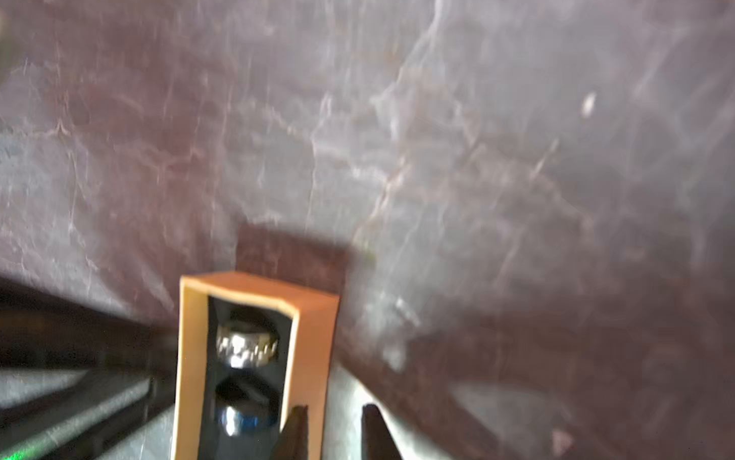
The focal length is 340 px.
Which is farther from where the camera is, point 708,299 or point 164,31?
point 164,31

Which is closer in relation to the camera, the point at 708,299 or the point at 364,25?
the point at 708,299

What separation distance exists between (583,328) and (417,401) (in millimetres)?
48

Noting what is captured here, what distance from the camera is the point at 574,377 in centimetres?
9.3

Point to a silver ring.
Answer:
[245, 349]

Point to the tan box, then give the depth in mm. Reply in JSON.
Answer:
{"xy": [317, 336], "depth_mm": 104}

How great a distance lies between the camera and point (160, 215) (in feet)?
0.472

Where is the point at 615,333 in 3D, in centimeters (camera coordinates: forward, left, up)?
(9.0, -5.9, -2.3)

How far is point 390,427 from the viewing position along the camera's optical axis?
109 mm

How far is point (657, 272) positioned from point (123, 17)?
0.218 meters

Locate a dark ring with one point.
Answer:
(245,419)

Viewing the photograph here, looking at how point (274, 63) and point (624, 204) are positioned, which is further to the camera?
point (274, 63)

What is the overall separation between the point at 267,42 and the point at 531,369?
0.129 metres

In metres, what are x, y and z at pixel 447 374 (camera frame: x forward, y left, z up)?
(0.103, -0.023, -0.040)

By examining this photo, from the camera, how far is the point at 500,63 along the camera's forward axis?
0.096 m

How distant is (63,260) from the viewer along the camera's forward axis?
172 millimetres

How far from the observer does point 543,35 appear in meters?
0.093

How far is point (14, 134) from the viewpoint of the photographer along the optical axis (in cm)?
18.8

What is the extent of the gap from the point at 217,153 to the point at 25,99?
161 millimetres

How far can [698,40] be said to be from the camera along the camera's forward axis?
0.084 metres
